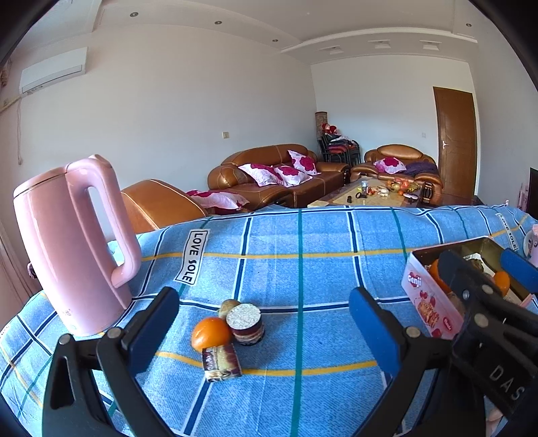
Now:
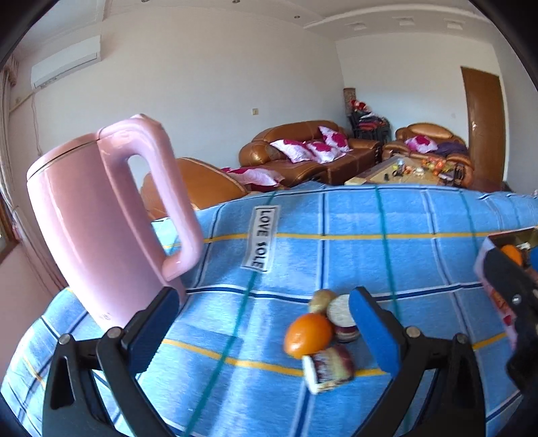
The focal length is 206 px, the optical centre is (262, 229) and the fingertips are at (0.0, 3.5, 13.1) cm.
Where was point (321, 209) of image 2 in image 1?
[244, 232]
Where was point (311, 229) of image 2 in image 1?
[233, 249]
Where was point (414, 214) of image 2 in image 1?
[335, 234]
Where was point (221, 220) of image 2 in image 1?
[164, 240]
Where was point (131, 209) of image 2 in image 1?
[89, 230]
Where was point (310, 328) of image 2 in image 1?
[208, 328]
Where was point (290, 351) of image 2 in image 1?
[194, 346]
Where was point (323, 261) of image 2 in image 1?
[240, 277]
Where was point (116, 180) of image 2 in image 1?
[78, 206]
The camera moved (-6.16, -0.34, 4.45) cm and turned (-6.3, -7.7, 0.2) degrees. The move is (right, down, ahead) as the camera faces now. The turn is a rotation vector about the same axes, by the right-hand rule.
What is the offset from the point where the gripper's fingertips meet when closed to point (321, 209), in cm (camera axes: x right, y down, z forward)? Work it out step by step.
Match in image 1: (244, 232)
Lens distortion: small
With the camera's turn undone = (244, 232) rotated by (6.3, 7.7, -0.2) degrees = (272, 209)
Parallax in x = 272 - 321 = -49 px
Pixels from centre = 272 - 262 = 10 px
Depth = (focal length * move right - pixels from centre * move ahead) / parallax = (206 * (-6.16) - 10 * 4.45) / (-49) = (-1268.96 - 44.5) / (-49) = -1313.46 / (-49) = 26.8 cm
Right of the camera: about 7.8 cm
Down from the camera: about -2.8 cm
Offset = (right, down, depth) - fingertips = (7.8, -2.8, 26.8) - (0.0, 3.5, 13.1) = (7.8, -6.3, 13.7) cm
Between the fingers? no
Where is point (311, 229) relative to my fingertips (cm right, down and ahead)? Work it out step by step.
Match in image 1: (233, 249)
Lens distortion: small
With the camera's turn undone = (233, 249) rotated by (6.3, 7.7, -0.2) degrees = (261, 226)
Parallax in x = 261 - 311 = -50 px
Pixels from centre = 261 - 262 = -1 px
Depth = (focal length * move right - pixels from centre * move ahead) / parallax = (206 * (-6.16) - (-1) * 4.45) / (-50) = (-1268.96 - (-4.45)) / (-50) = -1264.51 / (-50) = 25.3 cm
Right of the camera = (x - centre x) * depth / focal length = (311 - 262) * 25.3 / 206 = 6.0 cm
Down from the camera = (y - centre y) * depth / focal length = (229 - 229) * 25.3 / 206 = 0.0 cm
Offset = (right, down, depth) - fingertips = (6.0, 0.0, 25.3) - (0.0, 3.5, 13.1) = (6.0, -3.5, 12.2) cm
Between the fingers? no
